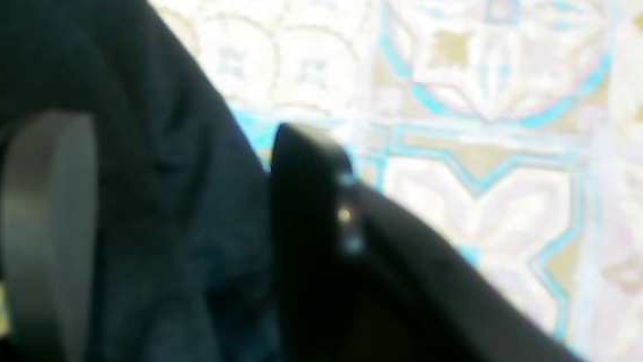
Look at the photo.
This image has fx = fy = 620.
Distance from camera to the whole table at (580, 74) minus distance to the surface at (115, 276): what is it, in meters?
0.06 m
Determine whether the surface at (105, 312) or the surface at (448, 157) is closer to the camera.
the surface at (105, 312)
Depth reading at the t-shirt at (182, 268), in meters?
0.19 m
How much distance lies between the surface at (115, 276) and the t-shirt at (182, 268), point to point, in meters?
0.02 m
